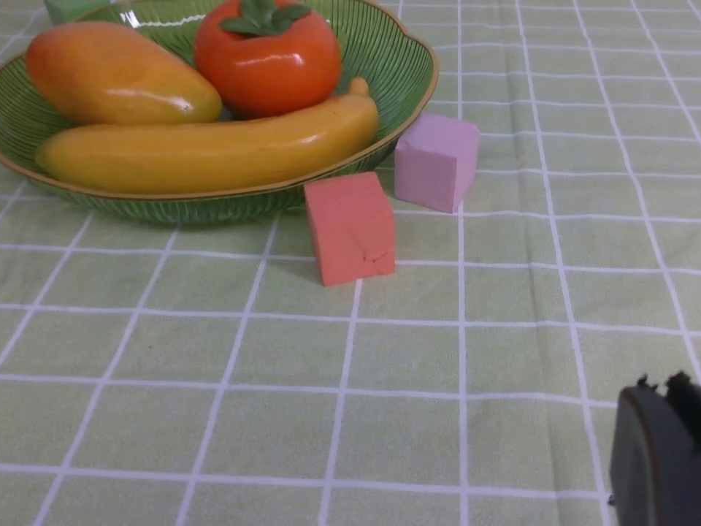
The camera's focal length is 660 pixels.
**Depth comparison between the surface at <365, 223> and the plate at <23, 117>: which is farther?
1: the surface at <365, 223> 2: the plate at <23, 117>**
2

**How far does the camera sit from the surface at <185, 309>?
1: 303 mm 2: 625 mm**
1

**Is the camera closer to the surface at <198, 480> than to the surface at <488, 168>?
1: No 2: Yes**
2

